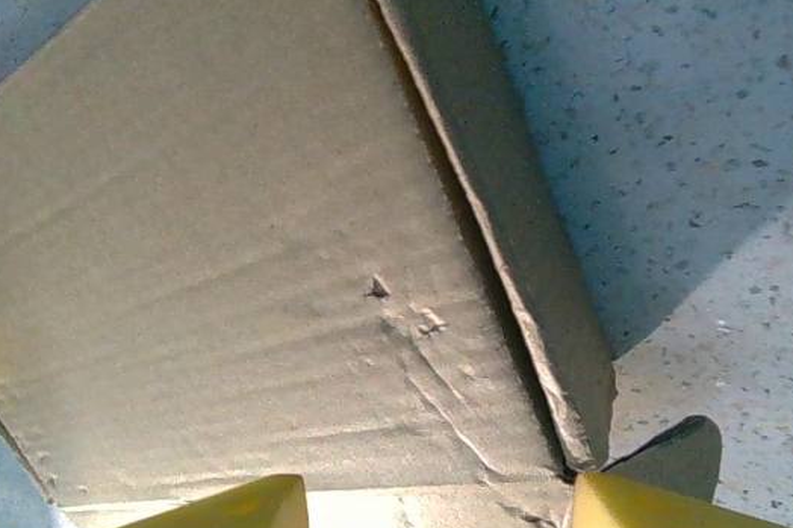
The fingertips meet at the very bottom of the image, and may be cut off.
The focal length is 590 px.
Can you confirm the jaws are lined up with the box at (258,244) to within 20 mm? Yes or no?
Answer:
no
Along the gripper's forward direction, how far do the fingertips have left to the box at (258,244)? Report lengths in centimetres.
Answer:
8.3
